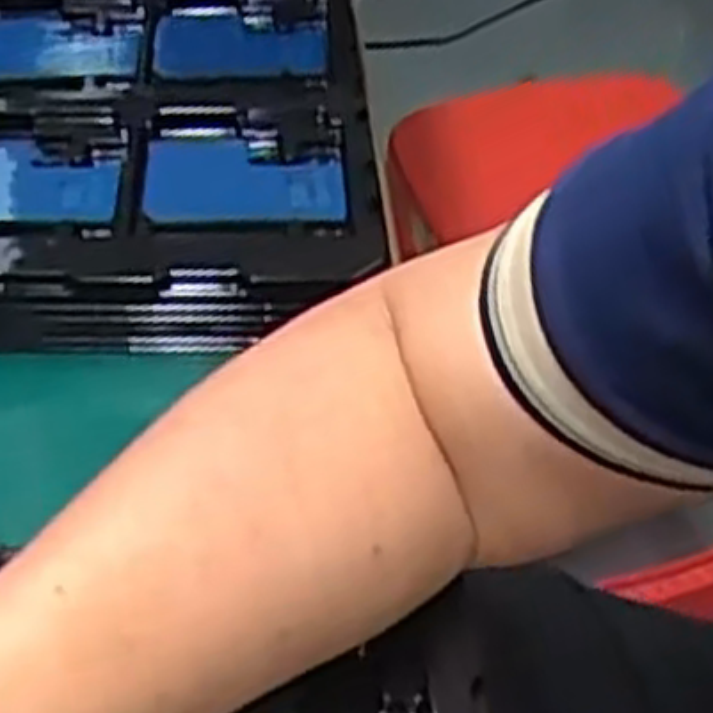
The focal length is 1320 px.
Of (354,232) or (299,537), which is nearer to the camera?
(299,537)

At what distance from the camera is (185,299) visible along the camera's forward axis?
0.53 metres

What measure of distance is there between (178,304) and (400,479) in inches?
7.56

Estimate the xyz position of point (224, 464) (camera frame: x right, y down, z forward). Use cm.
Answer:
(-3.5, 2.8, 34.5)

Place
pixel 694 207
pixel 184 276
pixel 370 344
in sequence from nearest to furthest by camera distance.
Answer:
pixel 694 207
pixel 370 344
pixel 184 276

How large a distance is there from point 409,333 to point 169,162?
244 millimetres

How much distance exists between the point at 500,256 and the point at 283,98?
0.987 ft

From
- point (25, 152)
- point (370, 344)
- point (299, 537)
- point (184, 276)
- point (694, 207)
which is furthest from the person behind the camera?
point (25, 152)

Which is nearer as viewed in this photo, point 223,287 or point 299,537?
point 299,537

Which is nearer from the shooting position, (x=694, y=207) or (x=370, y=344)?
(x=694, y=207)

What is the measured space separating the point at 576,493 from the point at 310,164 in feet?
0.86

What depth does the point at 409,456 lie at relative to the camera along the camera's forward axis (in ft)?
1.21

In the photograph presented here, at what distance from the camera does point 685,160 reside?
1.024 feet

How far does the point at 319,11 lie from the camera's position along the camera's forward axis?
0.69 m

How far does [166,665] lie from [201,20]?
467 mm

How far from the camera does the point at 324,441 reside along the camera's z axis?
0.36m

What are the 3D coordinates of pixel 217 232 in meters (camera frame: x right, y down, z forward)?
(-0.060, -0.054, 0.571)

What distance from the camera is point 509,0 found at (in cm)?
209.2

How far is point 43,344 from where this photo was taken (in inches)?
21.12

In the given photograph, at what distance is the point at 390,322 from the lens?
0.39m

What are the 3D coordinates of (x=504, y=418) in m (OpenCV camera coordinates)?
(0.039, 0.016, 0.361)

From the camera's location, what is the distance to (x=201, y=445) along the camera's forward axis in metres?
0.35

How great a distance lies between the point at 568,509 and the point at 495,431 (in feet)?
0.13
